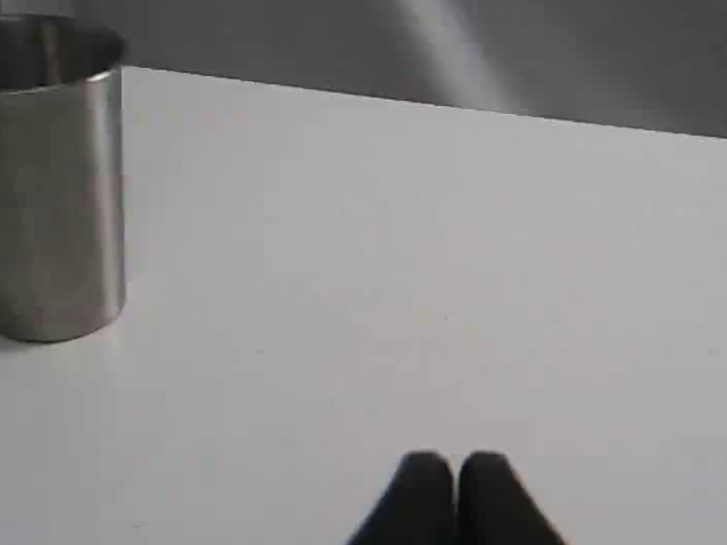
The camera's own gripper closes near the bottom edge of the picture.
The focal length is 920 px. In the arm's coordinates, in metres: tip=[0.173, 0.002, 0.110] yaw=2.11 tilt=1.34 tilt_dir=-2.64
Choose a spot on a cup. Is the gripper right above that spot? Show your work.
Cup: pixel (20, 172)
Where the gripper would land: below the image
Gap right in the image: about -0.153 m
Gap up in the image: about 0.230 m
Image right, in the arm's axes = (cos(yaw), sin(yaw)) = (cos(2.11), sin(2.11)) = (-0.513, 0.858)
Image up, in the arm's axes = (-sin(yaw), cos(yaw)) = (-0.858, -0.513)
Move = gap right * image right + gap up * image up = -0.153 * (-0.513, 0.858) + 0.230 * (-0.858, -0.513) = (-0.119, -0.249) m
Goal = tip + move = (0.173, 0.002) + (-0.119, -0.249) = (0.054, -0.247) m
Distance to move = sqrt((-0.119)^2 + (-0.249)^2) = 0.276 m
Lined up (within 0.02 m)? 0.276 >= 0.02, so no
